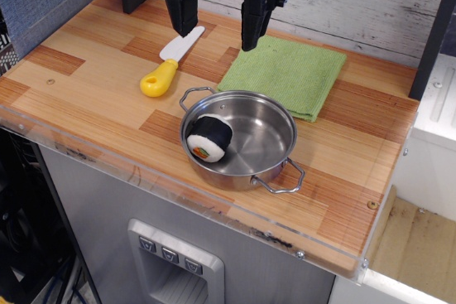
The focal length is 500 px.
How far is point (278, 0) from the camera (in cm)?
34.7
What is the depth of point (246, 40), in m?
0.37
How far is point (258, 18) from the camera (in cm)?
35.2
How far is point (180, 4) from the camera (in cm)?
37.3
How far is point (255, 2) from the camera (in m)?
0.34
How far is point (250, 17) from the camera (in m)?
0.35
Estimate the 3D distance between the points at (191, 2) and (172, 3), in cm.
2.1
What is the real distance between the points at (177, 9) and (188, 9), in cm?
1.4
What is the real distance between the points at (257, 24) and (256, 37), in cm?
1.2
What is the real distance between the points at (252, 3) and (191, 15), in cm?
6.7
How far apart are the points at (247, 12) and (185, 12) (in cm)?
5.6
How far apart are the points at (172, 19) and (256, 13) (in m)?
0.07
